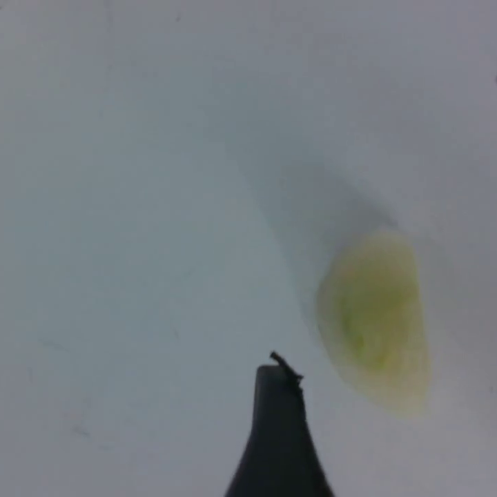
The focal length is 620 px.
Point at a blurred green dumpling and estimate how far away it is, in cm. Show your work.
Location: (374, 320)
Edges: (359, 238), (382, 404)
Apparent size = √((382 − 359)² + (404 − 238)²) = 168 px
True size ≈ 5.8 cm
Depth = focal length × true size / apparent size = 620 × 5.8 / 168 = 21.4 cm
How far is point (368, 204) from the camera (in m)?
0.224
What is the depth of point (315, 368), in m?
0.209
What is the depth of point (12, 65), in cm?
21.2
